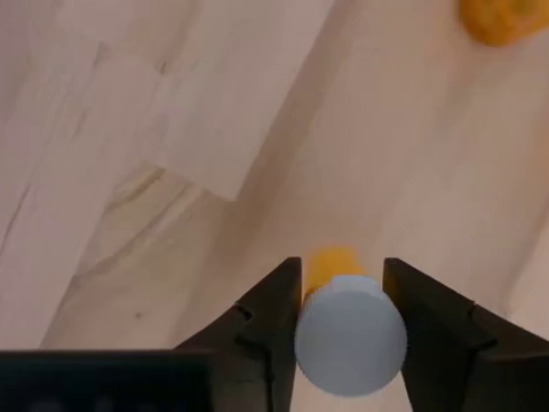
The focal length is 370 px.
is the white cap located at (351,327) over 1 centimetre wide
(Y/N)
Y
